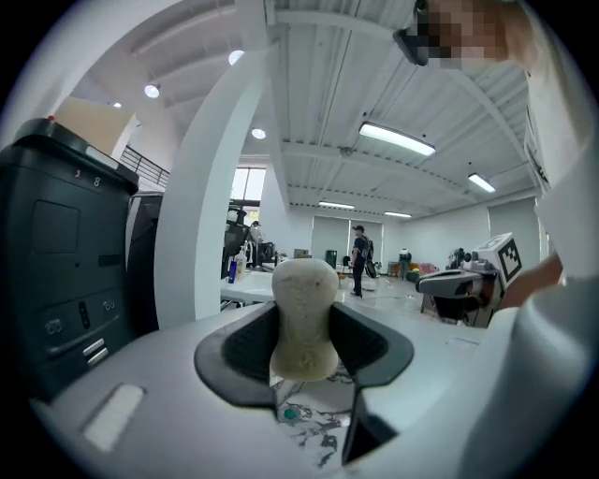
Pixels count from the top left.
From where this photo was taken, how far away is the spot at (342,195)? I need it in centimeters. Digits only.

414.7

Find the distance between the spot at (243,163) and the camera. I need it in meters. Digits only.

5.452

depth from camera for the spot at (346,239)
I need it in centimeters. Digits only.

555.9

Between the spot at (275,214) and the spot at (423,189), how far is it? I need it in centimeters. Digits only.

491.5

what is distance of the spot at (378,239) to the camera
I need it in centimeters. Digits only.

572.8

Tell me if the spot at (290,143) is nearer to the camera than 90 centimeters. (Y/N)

N

